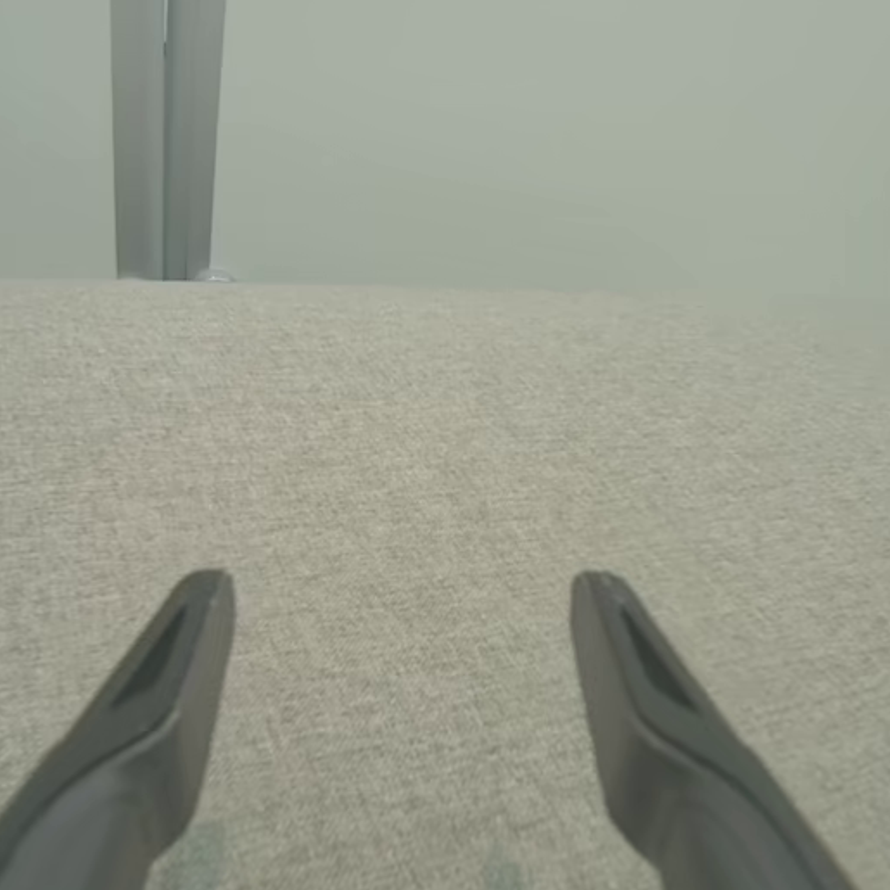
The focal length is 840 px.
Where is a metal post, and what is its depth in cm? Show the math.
Pixel: (184, 113)
Edges: (113, 118), (218, 118)
Apparent span = 218 - 113 = 105 px
Physical span ≈ 7.2 cm
Distance = focal length × physical span / apparent span = 840 × 7.2 / 105 = 57.6 cm
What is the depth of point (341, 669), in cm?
15.9
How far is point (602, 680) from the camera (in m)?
0.091
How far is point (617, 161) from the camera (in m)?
0.716
